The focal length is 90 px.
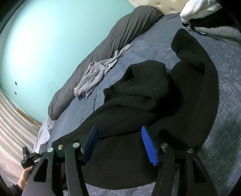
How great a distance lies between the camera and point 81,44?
0.83 m

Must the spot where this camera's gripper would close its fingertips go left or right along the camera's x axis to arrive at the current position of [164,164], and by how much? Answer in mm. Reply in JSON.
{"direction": "right", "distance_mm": 33}

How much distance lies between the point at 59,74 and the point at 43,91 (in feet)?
1.57

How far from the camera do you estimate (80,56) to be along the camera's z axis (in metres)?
0.93

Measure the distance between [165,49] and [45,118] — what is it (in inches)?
82.57

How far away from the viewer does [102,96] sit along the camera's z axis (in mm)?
417

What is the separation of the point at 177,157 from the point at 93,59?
0.87m

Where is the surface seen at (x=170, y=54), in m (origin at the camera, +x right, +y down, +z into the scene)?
(0.164, -0.158, 0.236)

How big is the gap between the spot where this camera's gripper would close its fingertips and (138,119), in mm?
48

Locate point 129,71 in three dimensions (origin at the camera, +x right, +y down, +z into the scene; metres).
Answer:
(0.024, -0.083, 0.231)

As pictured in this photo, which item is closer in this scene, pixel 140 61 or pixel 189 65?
pixel 189 65

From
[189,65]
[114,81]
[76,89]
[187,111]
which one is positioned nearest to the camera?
[187,111]

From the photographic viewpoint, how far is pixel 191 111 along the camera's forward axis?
0.12m

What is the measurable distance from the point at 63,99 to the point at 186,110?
42.29 inches

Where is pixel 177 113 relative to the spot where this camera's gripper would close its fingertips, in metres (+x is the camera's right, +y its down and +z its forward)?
(0.096, -0.019, 0.006)

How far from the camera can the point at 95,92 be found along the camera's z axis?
524 millimetres

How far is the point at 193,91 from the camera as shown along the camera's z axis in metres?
0.13

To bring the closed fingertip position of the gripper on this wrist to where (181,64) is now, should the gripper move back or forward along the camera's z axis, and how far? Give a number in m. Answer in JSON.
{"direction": "forward", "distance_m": 0.029}

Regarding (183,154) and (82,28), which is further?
(82,28)

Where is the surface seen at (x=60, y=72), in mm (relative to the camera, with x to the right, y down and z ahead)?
(-795, -404, 998)

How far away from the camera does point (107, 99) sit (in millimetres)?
289

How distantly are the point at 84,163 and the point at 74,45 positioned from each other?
1166mm

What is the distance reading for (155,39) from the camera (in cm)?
37.4

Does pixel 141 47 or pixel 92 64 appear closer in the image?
pixel 141 47

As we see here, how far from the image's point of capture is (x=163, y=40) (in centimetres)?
31.2

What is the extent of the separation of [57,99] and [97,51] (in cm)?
77.2

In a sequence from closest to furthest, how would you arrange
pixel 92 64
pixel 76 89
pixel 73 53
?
pixel 76 89, pixel 92 64, pixel 73 53
